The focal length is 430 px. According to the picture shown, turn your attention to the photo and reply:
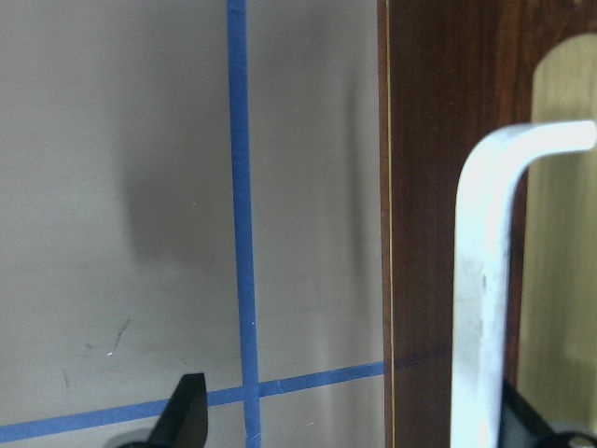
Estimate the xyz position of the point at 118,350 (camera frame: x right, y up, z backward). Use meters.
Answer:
(-0.102, -0.070, -0.242)

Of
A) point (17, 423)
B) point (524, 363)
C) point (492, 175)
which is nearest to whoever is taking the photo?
point (492, 175)

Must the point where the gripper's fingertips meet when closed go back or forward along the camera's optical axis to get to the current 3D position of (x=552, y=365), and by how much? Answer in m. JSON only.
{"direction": "back", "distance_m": 0.019}

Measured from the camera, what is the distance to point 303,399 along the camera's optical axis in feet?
0.932

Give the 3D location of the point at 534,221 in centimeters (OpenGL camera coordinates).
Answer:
(7.5, 0.1, -13.8)

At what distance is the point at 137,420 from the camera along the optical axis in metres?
0.253

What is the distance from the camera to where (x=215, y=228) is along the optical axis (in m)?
0.245

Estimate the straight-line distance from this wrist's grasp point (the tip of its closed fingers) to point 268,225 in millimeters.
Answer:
115

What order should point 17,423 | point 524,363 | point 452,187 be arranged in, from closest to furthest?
1. point 524,363
2. point 452,187
3. point 17,423

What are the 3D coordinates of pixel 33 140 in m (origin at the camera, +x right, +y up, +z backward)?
(-0.131, 0.042, -0.210)

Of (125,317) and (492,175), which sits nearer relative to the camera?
(492,175)

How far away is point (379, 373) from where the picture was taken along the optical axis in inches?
11.77

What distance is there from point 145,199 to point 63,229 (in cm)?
4.3

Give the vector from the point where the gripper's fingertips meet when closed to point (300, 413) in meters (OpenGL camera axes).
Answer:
(-0.013, -0.067, -0.125)

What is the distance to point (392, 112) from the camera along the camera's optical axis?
24.4 centimetres

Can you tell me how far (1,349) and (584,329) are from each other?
0.262 meters

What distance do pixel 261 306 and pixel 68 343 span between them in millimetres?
107

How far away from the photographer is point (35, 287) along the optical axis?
223mm

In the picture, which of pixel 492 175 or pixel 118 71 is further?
pixel 118 71

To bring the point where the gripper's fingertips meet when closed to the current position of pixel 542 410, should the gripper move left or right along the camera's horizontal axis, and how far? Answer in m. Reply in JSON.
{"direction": "right", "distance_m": 0.068}

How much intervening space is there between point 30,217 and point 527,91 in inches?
9.06

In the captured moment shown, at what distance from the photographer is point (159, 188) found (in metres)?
0.232

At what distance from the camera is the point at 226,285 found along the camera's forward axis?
254mm

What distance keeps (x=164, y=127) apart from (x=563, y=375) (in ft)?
0.674

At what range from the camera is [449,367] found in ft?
0.740

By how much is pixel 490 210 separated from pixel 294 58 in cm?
15.5

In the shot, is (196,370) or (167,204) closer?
(167,204)
